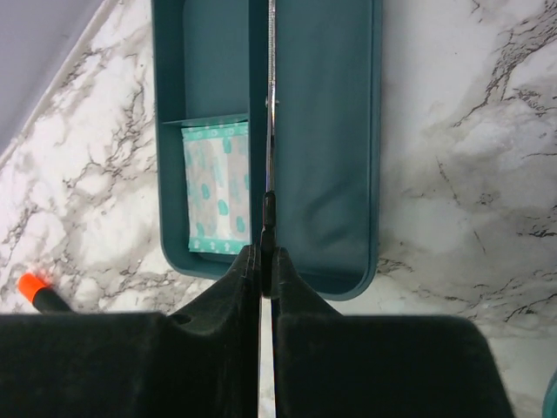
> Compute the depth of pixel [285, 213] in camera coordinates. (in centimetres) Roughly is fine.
approx. 23 centimetres
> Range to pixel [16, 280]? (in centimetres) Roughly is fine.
approx. 42 centimetres
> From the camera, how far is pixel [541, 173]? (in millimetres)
approx. 164 millimetres
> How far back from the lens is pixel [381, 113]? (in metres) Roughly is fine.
approx. 0.20 metres
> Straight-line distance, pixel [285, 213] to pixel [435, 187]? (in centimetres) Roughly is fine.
approx. 9 centimetres
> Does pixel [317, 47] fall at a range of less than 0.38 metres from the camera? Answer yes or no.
yes
